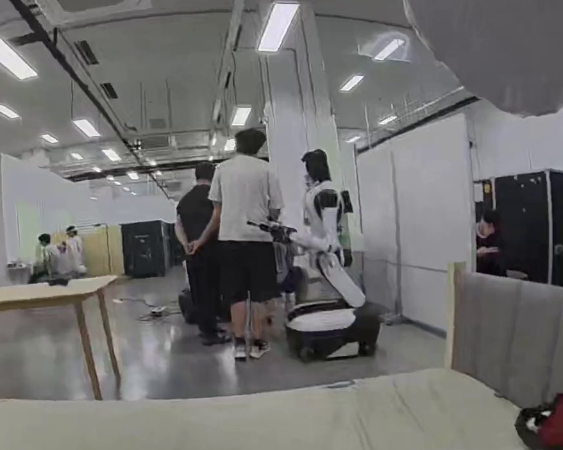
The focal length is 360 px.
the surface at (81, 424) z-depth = 0.83 metres
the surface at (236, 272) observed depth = 2.80 metres
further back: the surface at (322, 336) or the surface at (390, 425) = the surface at (322, 336)
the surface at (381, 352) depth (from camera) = 2.62 metres
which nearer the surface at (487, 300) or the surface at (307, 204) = the surface at (487, 300)
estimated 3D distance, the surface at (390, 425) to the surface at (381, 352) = 1.89 metres
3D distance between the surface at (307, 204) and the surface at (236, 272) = 0.76 metres
